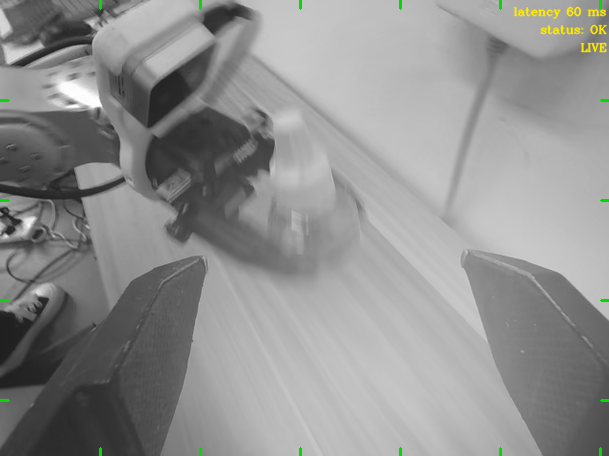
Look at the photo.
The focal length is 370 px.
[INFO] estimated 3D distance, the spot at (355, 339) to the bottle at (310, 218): 5.2 inches
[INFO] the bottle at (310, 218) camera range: 7.1 inches
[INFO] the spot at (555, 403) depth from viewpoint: 2.6 inches
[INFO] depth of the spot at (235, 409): 9.8 inches
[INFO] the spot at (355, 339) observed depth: 10.7 inches
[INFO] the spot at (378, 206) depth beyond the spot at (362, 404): 4.2 inches
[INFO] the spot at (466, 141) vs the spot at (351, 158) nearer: the spot at (466, 141)
